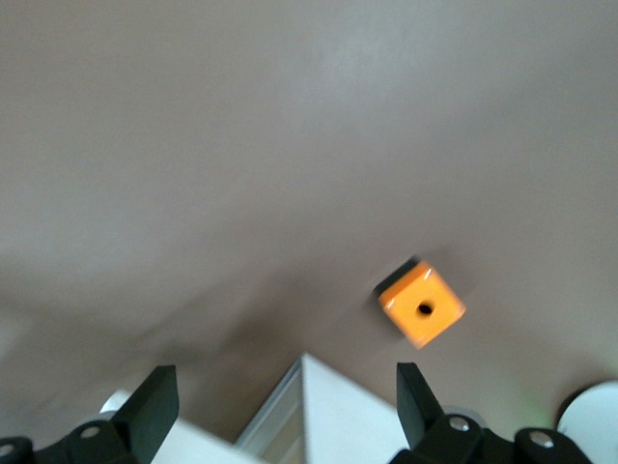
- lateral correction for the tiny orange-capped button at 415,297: Right by 14.4 centimetres
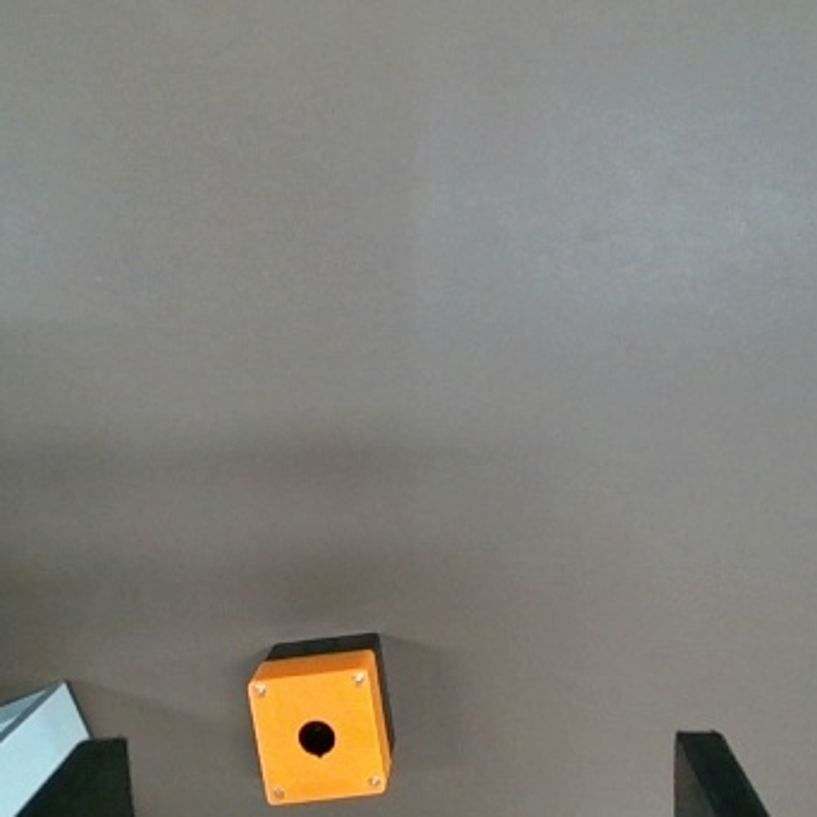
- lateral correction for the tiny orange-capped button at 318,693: Left by 7.1 centimetres
